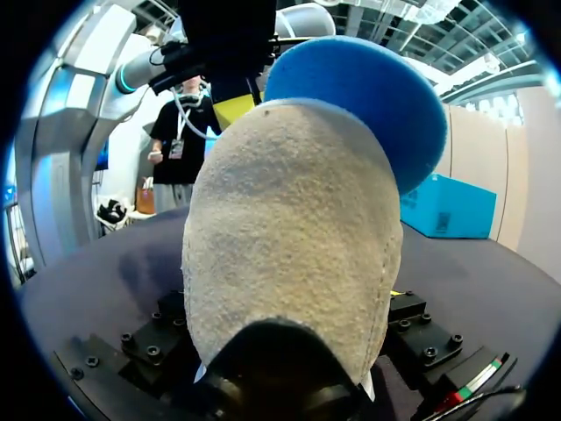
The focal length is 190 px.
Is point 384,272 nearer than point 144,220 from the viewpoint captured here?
Yes

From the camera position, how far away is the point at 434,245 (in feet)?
0.943

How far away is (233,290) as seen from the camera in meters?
0.044

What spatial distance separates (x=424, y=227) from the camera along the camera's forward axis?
34.7cm

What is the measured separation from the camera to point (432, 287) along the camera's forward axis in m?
0.159

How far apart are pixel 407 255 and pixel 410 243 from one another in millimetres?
67

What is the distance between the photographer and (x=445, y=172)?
4.704 feet

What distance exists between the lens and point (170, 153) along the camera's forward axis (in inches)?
35.50

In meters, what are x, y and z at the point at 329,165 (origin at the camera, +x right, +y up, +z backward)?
(0.010, 0.014, -0.048)

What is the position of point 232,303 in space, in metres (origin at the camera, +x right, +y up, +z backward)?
(-0.016, -0.023, -0.042)

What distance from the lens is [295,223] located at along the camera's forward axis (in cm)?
4.6

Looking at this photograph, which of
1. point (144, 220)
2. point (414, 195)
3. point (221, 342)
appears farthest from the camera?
point (414, 195)

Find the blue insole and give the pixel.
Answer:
(368,97)

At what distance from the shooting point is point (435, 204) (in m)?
0.315

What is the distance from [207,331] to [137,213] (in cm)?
218.6

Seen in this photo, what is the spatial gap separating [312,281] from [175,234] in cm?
30.3

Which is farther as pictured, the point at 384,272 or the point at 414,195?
the point at 414,195

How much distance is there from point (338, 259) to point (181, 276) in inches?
7.14
